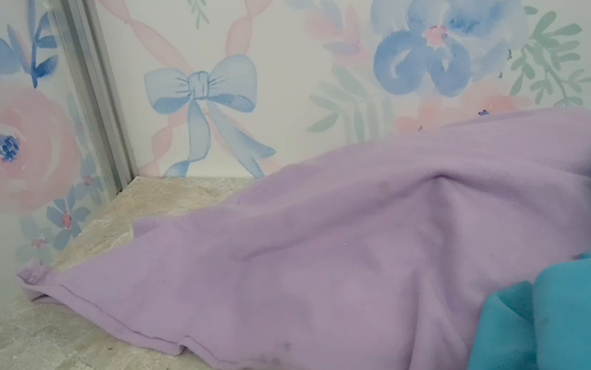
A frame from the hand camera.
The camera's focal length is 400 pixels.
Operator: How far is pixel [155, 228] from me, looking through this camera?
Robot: The scene depth at pixel [155, 228] is 13.9 inches.
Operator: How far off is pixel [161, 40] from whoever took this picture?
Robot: In camera coordinates, pixel [161, 40] has a depth of 19.2 inches.
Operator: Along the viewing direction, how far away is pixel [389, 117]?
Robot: Pixel [389, 117] sits 19.1 inches from the camera.
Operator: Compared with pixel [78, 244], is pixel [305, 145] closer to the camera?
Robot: no
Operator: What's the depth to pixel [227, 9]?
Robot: From where the picture was taken, pixel [227, 9] is about 18.3 inches away.
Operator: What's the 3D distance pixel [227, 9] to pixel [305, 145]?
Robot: A straight line from pixel [227, 9] to pixel [305, 145] would be 6.5 inches long.
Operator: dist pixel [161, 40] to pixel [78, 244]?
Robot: As the crow flies, pixel [161, 40] to pixel [78, 244] is 9.4 inches.
